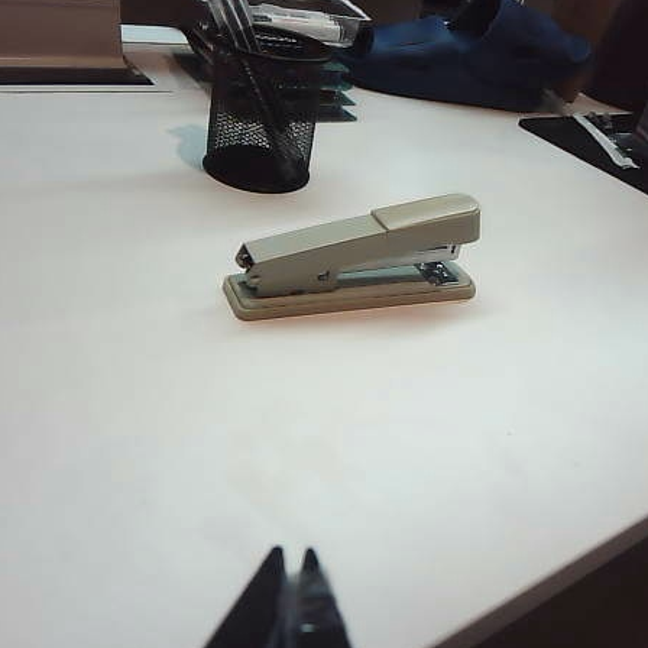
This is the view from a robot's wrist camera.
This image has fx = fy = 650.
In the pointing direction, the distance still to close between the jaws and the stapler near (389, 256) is 11.1 inches.
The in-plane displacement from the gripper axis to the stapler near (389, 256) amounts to 1.0 inches to the right and 3.1 inches down.
